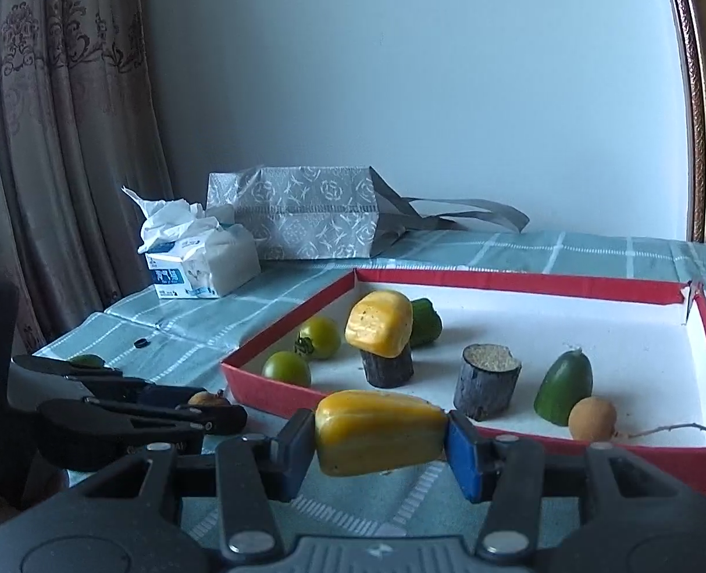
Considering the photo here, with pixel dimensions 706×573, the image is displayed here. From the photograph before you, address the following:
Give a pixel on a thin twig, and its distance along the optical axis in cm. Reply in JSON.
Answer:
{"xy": [668, 428], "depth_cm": 18.5}

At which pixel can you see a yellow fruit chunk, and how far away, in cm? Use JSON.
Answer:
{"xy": [380, 433], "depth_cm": 11.6}

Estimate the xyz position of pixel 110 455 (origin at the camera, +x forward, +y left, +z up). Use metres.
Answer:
(0.158, 0.108, -0.072)

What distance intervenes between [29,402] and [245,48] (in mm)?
960

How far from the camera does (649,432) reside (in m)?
0.187

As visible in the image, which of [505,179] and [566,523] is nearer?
[566,523]

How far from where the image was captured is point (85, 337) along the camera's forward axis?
0.493 metres

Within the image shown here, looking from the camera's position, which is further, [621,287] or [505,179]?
[505,179]

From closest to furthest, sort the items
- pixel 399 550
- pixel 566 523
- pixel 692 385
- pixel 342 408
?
pixel 399 550, pixel 342 408, pixel 566 523, pixel 692 385

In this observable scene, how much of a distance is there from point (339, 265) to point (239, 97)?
645mm

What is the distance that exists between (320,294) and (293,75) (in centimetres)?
66.9

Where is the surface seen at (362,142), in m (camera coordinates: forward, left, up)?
(0.833, -0.017, 0.287)

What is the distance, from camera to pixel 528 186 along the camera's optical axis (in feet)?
2.260

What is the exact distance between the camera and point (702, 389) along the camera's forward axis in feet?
0.642

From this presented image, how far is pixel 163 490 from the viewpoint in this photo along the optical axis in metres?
0.068

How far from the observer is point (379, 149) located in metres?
0.821

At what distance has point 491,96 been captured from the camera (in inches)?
26.11

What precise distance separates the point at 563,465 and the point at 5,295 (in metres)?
0.198

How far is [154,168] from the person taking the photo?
113.0 cm
